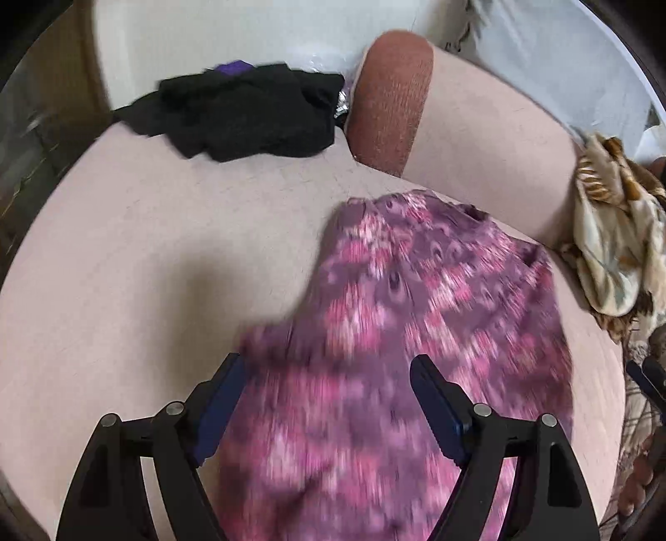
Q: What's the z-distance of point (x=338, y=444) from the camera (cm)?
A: Roughly 18.8 centimetres from the viewpoint.
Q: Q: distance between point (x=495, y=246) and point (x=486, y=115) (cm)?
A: Best guess: 21.4 centimetres.
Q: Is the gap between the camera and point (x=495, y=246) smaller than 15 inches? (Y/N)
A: Y
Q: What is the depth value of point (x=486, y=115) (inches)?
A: Depth: 10.8 inches.
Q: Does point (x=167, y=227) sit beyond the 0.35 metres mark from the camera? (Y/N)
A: N
